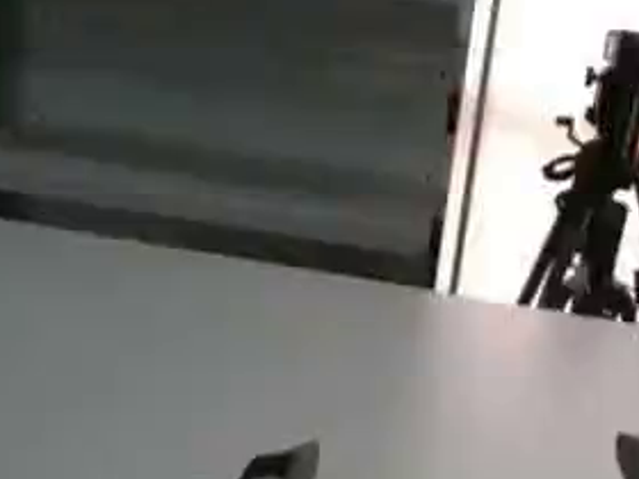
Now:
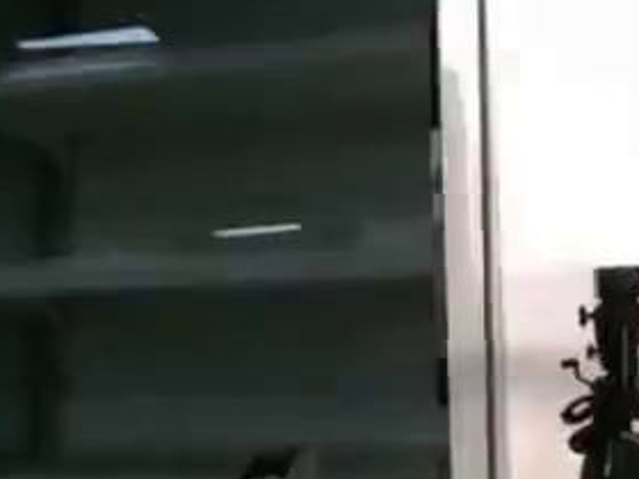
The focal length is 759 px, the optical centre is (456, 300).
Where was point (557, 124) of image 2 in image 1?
out of view
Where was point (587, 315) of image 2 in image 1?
[594, 77]
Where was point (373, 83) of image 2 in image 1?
out of view
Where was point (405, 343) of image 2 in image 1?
[397, 68]
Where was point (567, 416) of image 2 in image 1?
[547, 171]
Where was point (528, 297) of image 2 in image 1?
[528, 42]
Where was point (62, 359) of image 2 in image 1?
[19, 19]
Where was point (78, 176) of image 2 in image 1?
out of view
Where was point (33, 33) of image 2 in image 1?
out of view
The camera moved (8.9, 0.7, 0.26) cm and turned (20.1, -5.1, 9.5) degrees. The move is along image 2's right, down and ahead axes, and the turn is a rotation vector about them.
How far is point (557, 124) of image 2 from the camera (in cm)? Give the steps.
Same point in image 1: out of view, so can't triangulate
Estimated depth ~ 160.7 cm
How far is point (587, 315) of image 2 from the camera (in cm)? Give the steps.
Same point in image 1: (594, 77)
Lens distortion: small
Without the rotation = (594, 77) rotated by (-20.1, 5.1, -9.5) degrees = (642, 322)
Shift in x = 642 - 587 = 55 px
Pixels from centre = 642 - 456 = 186 px
Depth = (focal length * move right - pixels from centre * move ahead) / shift = (759 * 8.9 - 186 * 0.26) / 55 = (6755.1 - 48.36) / 55 = 6706.74 / 55 = 121.9 cm
